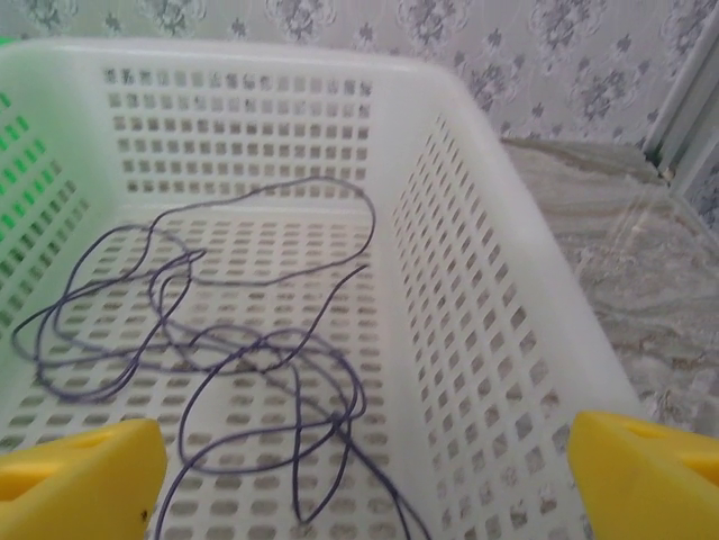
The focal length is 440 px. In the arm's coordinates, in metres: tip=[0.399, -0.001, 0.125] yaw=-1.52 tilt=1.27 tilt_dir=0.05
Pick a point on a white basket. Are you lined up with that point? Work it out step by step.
White basket: pixel (472, 281)
Where the gripper would land, going straight down: below the picture
Error right in the picture ≈ 0.044 m
Error up in the picture ≈ 0.082 m
Picture right, in the arm's axes = (cos(yaw), sin(yaw)) = (cos(-1.52), sin(-1.52)) = (0.051, -0.999)
Picture up, in the arm's axes = (-sin(yaw), cos(yaw)) = (0.999, 0.051)
Move = error right * picture right + error up * picture up = 0.044 * (0.051, -0.999) + 0.082 * (0.999, 0.051) = (0.084, -0.040) m
Target = tip + move = (0.399, -0.001) + (0.084, -0.040) = (0.483, -0.041) m
Distance to move = sqrt(0.084^2 + (-0.040)^2) = 0.093 m
Lined up (within 0.02 m)? 0.093 >= 0.02, so no
